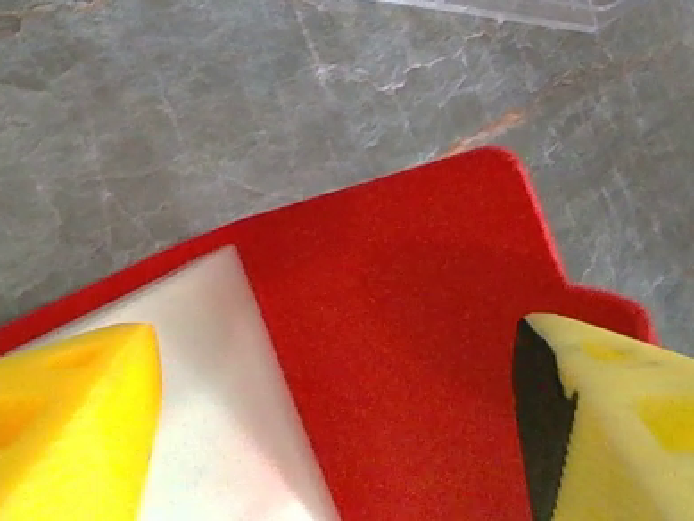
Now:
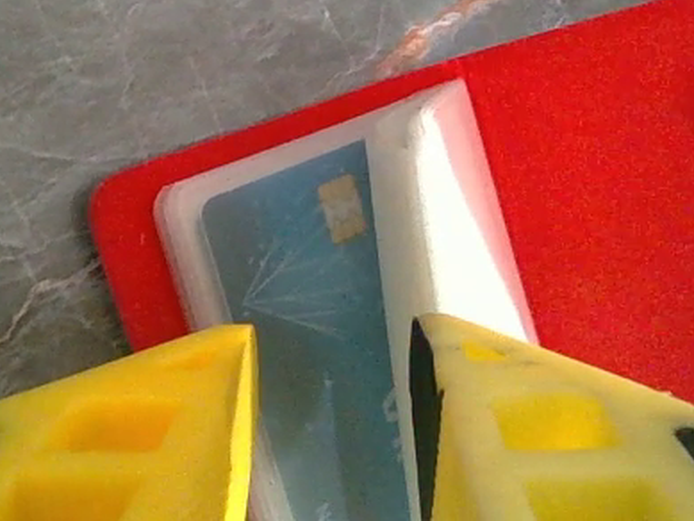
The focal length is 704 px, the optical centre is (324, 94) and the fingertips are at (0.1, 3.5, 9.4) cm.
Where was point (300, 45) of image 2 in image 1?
[391, 141]
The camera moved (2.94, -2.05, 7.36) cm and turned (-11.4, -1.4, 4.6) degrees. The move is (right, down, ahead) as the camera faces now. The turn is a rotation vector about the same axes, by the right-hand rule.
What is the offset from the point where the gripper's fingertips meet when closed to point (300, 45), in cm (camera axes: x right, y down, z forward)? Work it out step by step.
Match in image 1: (391, 141)
Lens distortion: small
Without the rotation = (391, 141) rotated by (11.4, 1.4, -4.6) degrees = (407, -6)
Disparity in x = 407 - 300 = 107 px
Pixels from centre = 407 - 324 = 83 px
Depth = (focal length × move right - pixels from centre × move ahead) / disparity = (704 × 2.94 - 83 × 7.36) / 107 = (2069.76 - 610.88) / 107 = 1458.88 / 107 = 13.6 cm
Right of the camera = (x - centre x) × depth / focal length = (300 - 324) × 13.6 / 704 = -0.5 cm
Down from the camera = (y - centre y) × depth / focal length = (45 - 94) × 13.6 / 704 = -0.9 cm
Offset = (right, down, depth) - fingertips = (-0.5, -0.9, 13.6) - (0.1, 3.5, 9.4) = (-0.6, -4.4, 4.2) cm
Would the fingertips close on that exact spot? no
